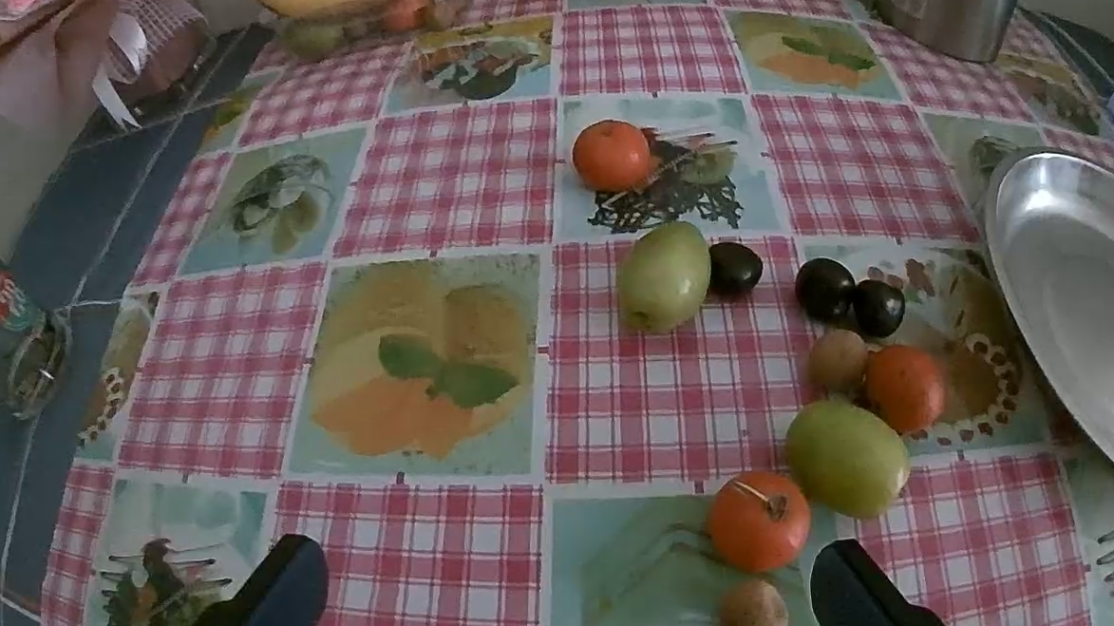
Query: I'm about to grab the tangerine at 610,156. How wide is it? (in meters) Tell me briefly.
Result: Close to 0.04 meters.
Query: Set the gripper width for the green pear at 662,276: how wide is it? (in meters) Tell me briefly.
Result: Maybe 0.04 meters.
